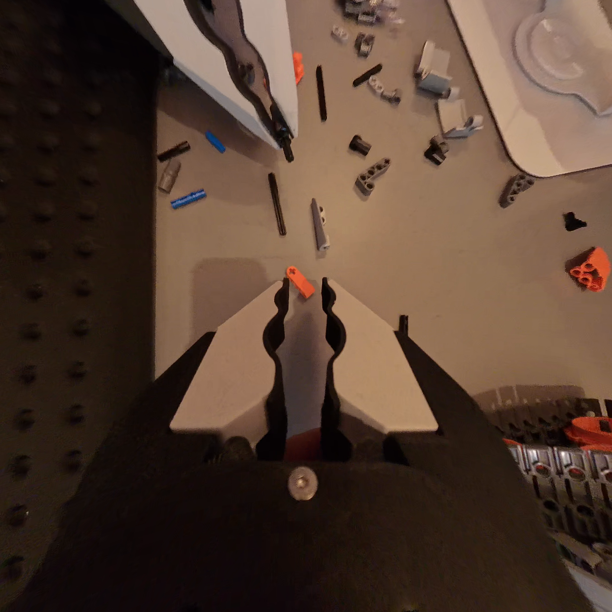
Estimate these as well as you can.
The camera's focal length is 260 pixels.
> Work out how far the dark studded board @ column 76, row 231 is from the short blue peg @ column 215, row 142. I need it in cm.
10.6 cm.
> Identify whichever of the blue pin @ column 188, row 199 and the dark studded board @ column 76, row 231 lies farther from the camera.
The blue pin.
> What's the z-distance of the orange angled block @ column 589, row 273 from the camera? I need it in cm.
20.3 cm.
> Give the depth of the short blue peg @ column 215, row 142 relative to the camera. I need it in cm.
18.3 cm.
> So how far away from us is point column 10, row 244 in this picture? I need it in cm.
14.1 cm.
